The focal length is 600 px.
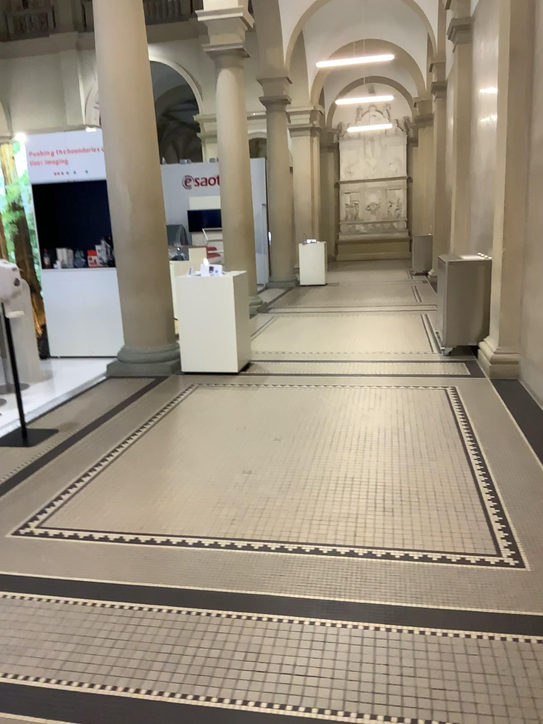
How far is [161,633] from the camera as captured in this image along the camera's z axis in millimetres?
2240

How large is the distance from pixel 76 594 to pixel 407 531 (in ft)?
4.97

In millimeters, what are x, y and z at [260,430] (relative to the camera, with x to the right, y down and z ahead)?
(-73, 550, 4383)

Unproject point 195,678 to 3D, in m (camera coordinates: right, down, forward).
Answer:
(-0.25, 1.08, 2.01)

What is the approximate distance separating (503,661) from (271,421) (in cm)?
269

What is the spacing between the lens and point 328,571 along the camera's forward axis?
8.52ft

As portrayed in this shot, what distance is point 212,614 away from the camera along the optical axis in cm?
234

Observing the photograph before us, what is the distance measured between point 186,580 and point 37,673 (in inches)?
27.2

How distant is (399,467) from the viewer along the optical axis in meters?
3.65

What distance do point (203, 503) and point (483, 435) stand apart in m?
1.98

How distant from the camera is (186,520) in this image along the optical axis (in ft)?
10.2

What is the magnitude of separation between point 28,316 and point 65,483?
1.46m

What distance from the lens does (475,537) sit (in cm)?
280

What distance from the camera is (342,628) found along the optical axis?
7.31 ft

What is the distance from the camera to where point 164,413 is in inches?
192

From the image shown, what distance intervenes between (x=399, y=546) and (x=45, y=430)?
2911 mm

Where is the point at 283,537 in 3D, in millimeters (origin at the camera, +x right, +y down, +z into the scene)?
(60, 879, 2896)

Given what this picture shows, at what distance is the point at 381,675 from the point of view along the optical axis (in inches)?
78.3
